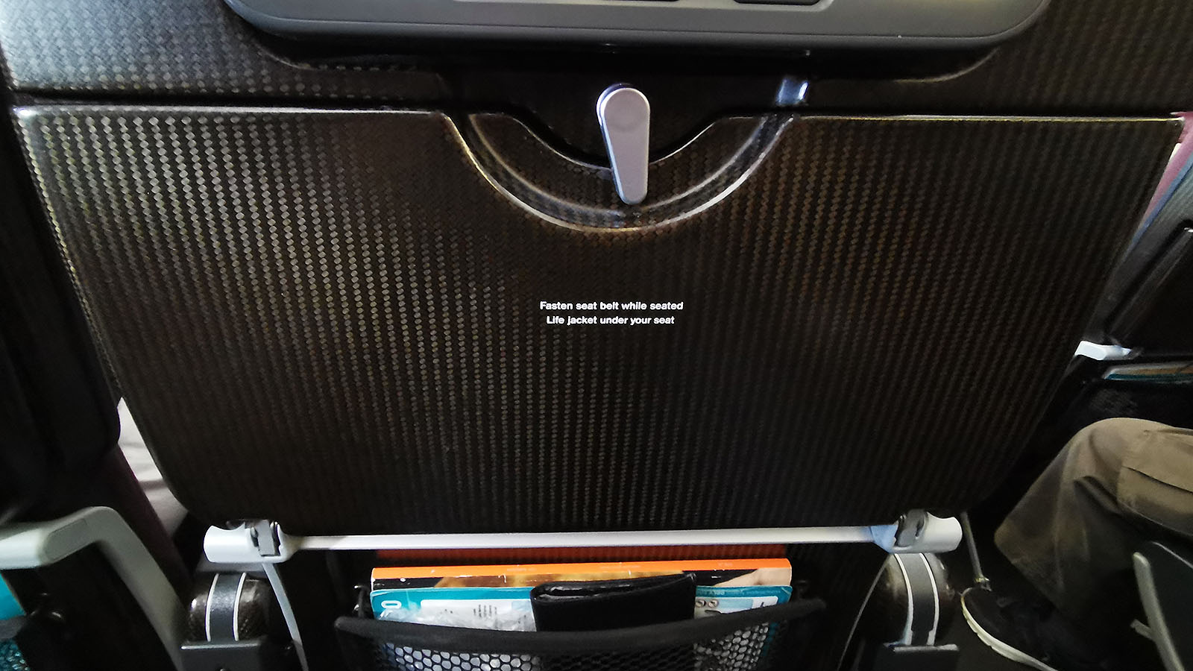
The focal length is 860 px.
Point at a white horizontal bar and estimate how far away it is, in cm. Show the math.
Location: (596, 536)
Edges: (300, 541), (872, 536)
Size in pixels = sqrt((872 - 300)^2 + (541 - 536)^2) = 572 px
Real size: about 31.9 cm
Distance from the camera = focal length * real size / size in pixels = 860 * 31.9 / 572 = 48.0 cm
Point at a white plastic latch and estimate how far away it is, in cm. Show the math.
Location: (626, 139)
Edges: (619, 83), (634, 204)
Size in pixels = sqrt((634 - 619)^2 + (204 - 83)^2) = 122 px
Real size: about 4.9 cm
Distance from the camera = focal length * real size / size in pixels = 860 * 4.9 / 122 = 34.5 cm
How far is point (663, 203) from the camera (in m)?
0.371
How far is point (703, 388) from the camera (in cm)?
41.0
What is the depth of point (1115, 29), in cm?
34.3
